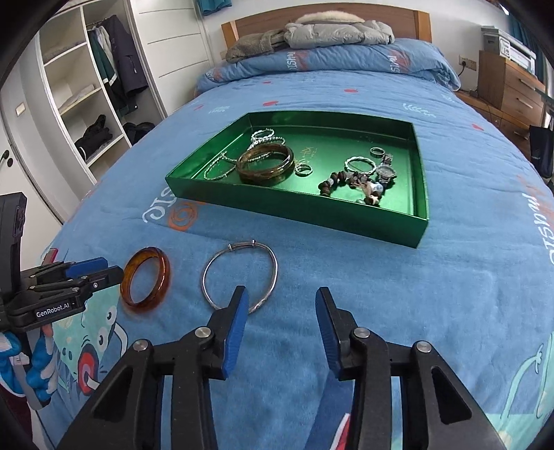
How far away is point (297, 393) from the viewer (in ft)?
0.364

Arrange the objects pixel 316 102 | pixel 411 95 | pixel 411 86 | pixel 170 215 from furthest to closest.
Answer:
pixel 411 86, pixel 411 95, pixel 316 102, pixel 170 215

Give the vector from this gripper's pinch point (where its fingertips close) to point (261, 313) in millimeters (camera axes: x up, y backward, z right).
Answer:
(-21, -23, -16)

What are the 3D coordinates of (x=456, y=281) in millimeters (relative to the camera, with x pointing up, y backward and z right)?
(-38, -131, 145)

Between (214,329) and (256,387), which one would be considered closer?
(214,329)

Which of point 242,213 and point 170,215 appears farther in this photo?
point 170,215

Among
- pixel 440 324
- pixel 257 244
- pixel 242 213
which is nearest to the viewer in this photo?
pixel 440 324

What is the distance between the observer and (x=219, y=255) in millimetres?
194

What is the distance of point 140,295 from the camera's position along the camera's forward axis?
0.185 meters

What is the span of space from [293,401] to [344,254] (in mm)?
118

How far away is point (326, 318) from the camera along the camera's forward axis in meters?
0.092

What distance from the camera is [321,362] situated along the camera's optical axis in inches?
4.79

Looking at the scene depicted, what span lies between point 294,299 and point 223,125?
0.441 meters

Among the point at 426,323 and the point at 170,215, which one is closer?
the point at 426,323

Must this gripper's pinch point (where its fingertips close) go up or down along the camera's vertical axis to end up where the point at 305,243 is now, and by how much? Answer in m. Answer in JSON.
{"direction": "up", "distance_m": 0.030}

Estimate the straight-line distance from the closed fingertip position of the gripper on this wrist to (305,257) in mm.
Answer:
52

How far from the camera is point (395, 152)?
9.99 inches

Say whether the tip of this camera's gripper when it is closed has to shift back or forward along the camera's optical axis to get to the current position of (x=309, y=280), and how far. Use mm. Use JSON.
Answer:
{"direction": "forward", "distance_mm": 32}

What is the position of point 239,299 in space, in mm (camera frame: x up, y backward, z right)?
(-32, -103, -22)

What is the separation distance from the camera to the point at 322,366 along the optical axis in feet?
0.393

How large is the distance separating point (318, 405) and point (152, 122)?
1776 mm

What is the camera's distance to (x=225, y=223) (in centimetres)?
21.8

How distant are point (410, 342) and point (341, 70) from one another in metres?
1.170

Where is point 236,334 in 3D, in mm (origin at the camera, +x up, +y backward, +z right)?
(-43, -85, -20)

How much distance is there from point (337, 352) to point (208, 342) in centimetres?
4.9

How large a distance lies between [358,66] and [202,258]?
116.2 cm

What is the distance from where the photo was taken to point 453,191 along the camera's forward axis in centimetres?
19.3
